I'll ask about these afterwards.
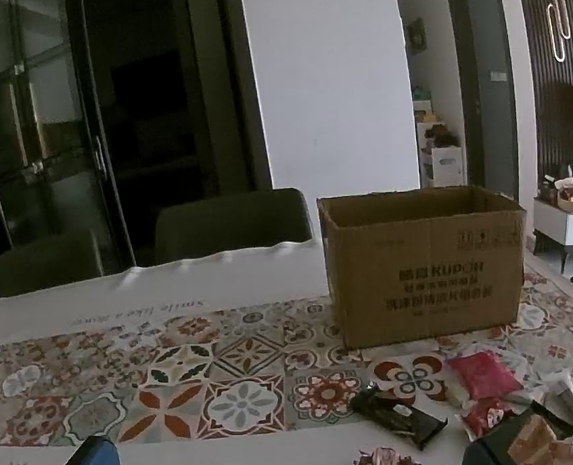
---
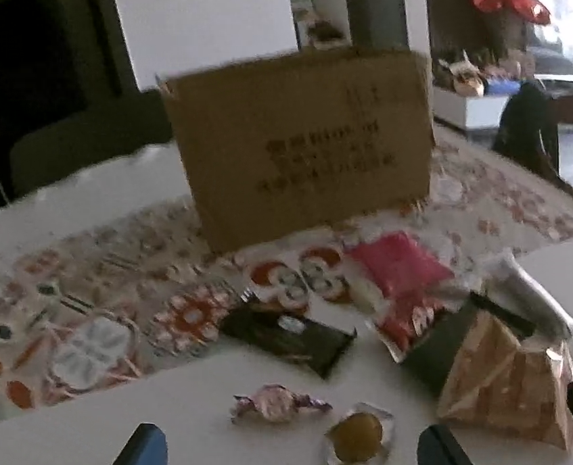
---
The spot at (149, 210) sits 0.50 metres from the camera.
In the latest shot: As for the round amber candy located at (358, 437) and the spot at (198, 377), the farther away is the spot at (198, 377).
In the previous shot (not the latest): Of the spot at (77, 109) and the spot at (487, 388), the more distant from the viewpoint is the spot at (77, 109).
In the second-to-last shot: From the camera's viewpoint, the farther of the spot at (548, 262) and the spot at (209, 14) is the spot at (548, 262).
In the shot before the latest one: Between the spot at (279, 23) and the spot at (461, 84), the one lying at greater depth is the spot at (461, 84).
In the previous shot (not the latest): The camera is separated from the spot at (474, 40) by 3.07 metres.
